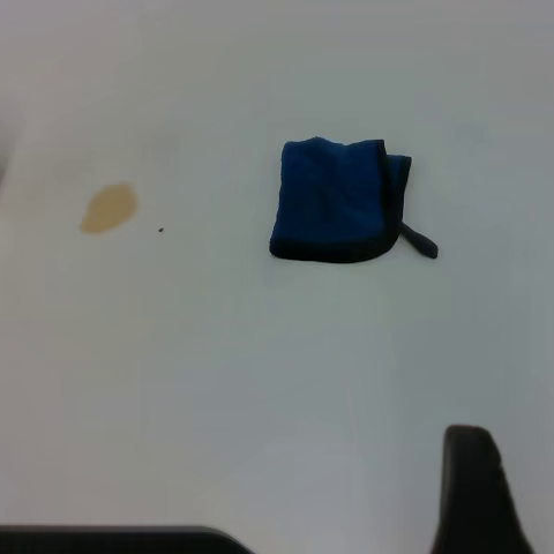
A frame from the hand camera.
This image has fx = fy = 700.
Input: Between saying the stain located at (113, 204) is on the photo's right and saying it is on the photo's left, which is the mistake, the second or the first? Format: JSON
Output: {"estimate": "the first"}
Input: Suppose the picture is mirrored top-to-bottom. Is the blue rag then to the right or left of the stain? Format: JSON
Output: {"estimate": "right"}
